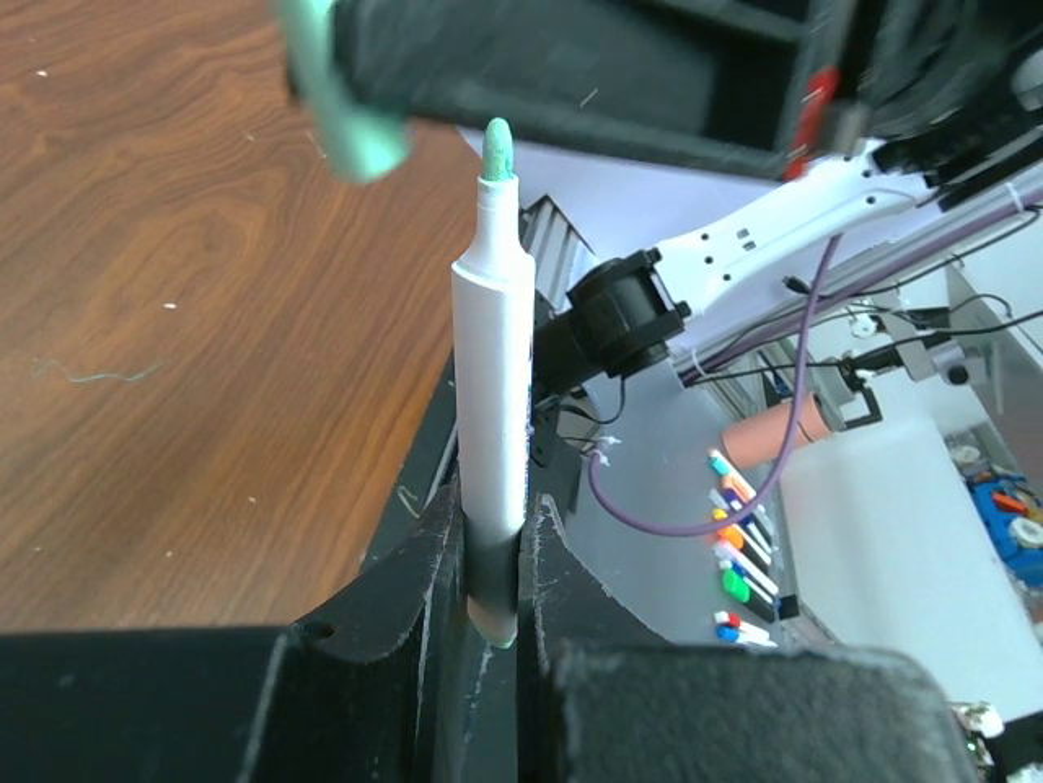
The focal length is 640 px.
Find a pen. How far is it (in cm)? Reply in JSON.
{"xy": [494, 273], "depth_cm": 8.8}
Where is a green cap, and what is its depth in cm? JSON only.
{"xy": [737, 586], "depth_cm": 69.2}
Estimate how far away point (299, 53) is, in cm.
7.8
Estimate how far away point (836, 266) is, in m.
0.777
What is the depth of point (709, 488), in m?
0.787
